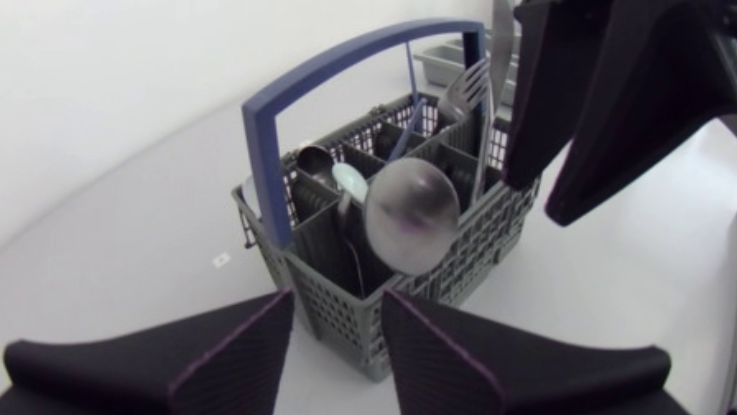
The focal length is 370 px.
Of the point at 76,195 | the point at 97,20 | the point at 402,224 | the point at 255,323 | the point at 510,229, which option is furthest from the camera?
the point at 76,195

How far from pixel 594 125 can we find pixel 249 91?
0.751 m

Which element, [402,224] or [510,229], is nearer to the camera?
[402,224]

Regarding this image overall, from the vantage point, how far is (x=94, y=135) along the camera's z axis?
526 millimetres

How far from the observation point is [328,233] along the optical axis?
0.247 metres

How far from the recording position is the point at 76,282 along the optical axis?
36.5 centimetres

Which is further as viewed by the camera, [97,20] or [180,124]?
[180,124]

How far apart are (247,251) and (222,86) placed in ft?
1.477

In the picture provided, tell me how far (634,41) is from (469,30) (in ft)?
0.679

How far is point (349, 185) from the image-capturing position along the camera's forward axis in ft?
0.717

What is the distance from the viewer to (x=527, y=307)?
0.304 metres

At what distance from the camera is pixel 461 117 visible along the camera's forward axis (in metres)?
0.290

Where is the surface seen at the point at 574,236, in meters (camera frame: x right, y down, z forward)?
(0.223, 0.030, 0.357)

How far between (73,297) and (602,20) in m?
0.547

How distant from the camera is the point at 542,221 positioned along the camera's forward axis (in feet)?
1.243

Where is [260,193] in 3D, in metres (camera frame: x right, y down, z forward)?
(-0.058, -0.008, 0.196)

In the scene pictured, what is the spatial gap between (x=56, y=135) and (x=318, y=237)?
0.569 meters

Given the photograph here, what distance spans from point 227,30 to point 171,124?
8.53 inches

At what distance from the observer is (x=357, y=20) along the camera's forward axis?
86.9cm

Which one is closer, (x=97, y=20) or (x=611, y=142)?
(x=611, y=142)

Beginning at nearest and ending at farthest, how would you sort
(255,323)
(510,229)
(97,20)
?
(255,323) → (510,229) → (97,20)

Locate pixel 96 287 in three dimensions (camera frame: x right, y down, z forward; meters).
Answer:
(-0.327, 0.097, 0.356)

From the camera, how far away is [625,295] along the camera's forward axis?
29.3 cm
